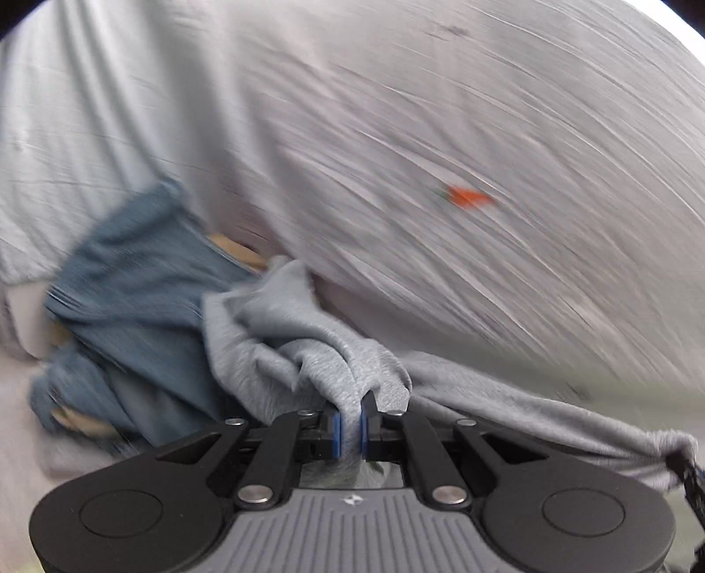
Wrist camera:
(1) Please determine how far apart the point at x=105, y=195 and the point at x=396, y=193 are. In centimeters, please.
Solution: Approximately 38.6 centimeters
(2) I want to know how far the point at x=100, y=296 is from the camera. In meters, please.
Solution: Approximately 0.295 meters
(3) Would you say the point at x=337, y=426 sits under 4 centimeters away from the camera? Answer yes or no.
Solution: No
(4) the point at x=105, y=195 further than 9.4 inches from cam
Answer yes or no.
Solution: Yes
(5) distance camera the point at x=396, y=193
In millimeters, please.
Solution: Approximately 420 millimeters
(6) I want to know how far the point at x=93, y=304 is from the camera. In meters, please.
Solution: Approximately 0.286 meters
